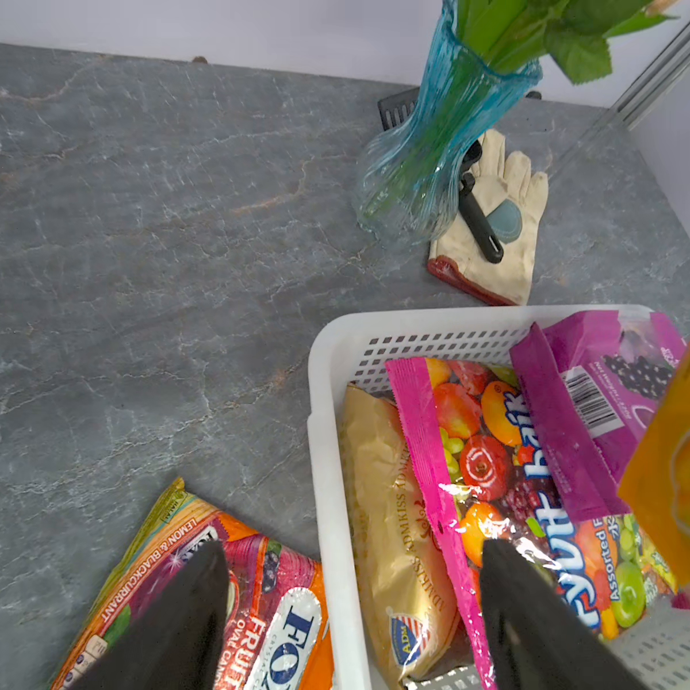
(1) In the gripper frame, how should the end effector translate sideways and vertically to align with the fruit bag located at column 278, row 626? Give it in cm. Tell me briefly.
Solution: You'd move 4.8cm left and 19.1cm down.
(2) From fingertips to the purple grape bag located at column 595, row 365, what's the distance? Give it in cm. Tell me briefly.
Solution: Estimated at 25.5cm.
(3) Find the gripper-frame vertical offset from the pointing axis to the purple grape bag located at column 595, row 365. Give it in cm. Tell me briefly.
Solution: It's 5.2cm down.
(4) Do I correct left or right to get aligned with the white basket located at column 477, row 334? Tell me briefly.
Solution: Pretty sure it's right.
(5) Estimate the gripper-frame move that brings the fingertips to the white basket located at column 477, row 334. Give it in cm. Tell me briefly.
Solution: The gripper should go 10.3cm right, 4.8cm down and 21.7cm forward.
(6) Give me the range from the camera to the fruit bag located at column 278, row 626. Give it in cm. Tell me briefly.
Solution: About 26.2cm from the camera.
